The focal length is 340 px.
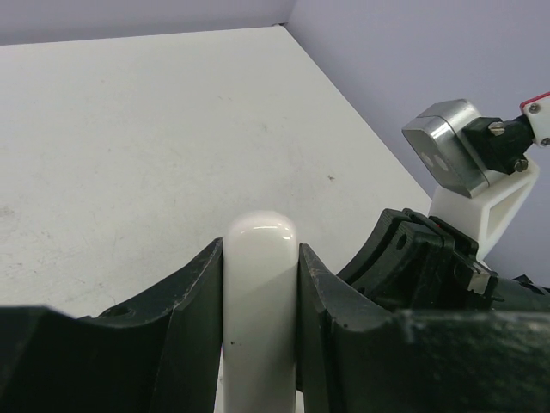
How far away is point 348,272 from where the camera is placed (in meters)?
0.189

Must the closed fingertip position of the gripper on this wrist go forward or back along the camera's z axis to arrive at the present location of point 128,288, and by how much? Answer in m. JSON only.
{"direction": "forward", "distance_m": 0.222}

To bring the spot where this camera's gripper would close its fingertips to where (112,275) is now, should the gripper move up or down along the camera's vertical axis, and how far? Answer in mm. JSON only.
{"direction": "down", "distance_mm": 55}

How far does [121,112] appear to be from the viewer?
48.6 centimetres

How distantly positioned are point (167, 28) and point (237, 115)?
225mm

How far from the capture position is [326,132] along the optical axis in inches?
24.67

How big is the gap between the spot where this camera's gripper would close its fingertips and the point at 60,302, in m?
0.296

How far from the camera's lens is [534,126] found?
131mm

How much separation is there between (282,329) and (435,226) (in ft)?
0.301

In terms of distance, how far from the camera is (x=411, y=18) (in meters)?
0.591

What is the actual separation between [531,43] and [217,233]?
527mm

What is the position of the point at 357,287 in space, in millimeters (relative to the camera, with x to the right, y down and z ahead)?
(42, 39, 168)

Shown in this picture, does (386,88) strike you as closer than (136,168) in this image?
No

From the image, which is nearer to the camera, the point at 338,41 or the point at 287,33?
the point at 338,41

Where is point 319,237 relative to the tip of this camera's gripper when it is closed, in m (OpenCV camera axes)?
(0.073, 0.022, 0.351)

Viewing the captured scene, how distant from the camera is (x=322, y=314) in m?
0.072

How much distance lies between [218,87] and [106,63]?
6.98 inches

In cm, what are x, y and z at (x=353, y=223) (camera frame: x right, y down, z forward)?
(12.8, 2.1, 54.0)

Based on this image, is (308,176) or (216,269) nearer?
(216,269)

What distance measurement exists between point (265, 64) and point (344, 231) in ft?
1.220

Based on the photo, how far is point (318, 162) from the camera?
22.88 inches

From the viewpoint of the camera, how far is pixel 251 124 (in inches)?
22.36

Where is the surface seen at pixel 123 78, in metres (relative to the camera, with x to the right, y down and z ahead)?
(-0.232, -0.203, 0.518)

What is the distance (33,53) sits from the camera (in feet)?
1.577

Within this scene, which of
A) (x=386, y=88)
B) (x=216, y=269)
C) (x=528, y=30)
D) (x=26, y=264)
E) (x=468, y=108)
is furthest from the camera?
(x=386, y=88)

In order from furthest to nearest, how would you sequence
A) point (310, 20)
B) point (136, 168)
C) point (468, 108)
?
point (310, 20), point (136, 168), point (468, 108)

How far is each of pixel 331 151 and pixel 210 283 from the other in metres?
0.529
